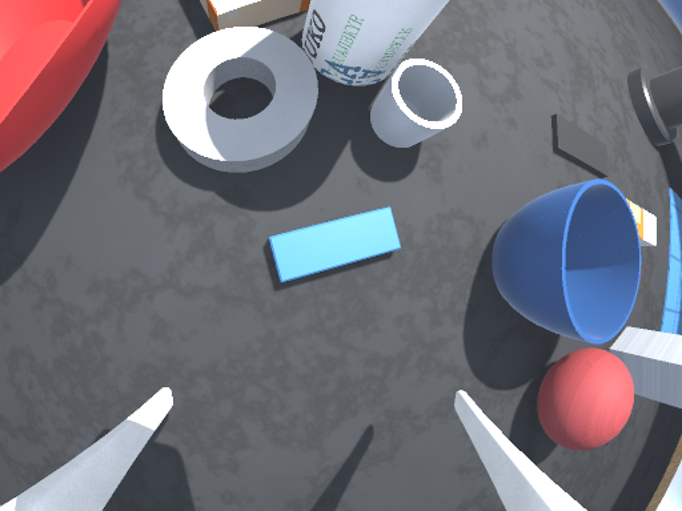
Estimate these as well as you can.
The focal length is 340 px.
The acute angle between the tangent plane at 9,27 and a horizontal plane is 41°.
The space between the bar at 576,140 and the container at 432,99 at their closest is 10.4 cm.
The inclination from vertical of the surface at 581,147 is 90°.
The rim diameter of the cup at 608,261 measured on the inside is 7.5 cm.
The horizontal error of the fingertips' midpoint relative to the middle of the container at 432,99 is 13.4 cm.
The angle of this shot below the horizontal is 77°.
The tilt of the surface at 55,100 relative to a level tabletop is 66°.
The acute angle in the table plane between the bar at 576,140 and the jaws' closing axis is 10°.
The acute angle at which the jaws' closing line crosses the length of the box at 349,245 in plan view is 15°.
